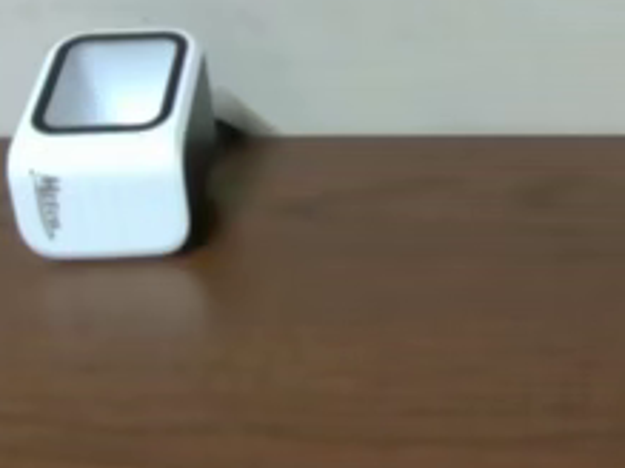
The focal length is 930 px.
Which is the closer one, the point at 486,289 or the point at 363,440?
the point at 363,440

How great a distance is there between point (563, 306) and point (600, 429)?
8.9cm

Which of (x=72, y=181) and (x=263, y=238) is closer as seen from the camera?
(x=72, y=181)

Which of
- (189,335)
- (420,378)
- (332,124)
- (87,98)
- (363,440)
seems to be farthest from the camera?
(332,124)

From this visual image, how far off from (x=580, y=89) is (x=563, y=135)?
40mm

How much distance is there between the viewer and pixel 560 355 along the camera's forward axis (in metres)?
0.40

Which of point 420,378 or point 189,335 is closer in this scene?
point 420,378

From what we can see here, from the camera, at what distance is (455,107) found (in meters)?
0.58

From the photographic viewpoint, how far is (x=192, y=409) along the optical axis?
39.6 cm

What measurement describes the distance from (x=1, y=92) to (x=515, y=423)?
43.1cm

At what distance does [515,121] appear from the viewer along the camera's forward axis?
581 millimetres

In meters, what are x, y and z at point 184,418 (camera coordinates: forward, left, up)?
(0.391, 0.050, -0.075)

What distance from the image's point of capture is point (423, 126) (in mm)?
597

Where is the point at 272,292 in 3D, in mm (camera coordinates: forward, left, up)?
(469, 17, -29)

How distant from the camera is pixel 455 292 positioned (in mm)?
449

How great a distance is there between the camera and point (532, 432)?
1.161 feet

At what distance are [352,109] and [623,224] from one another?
19.6 centimetres

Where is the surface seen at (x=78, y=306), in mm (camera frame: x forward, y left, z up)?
(478, 109, -36)

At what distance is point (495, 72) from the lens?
22.28 inches

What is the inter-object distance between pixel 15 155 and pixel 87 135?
0.04m

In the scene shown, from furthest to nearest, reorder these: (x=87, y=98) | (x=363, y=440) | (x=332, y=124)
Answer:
(x=332, y=124) > (x=87, y=98) > (x=363, y=440)

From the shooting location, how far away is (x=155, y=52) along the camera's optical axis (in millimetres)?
519

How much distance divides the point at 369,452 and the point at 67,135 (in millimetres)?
228
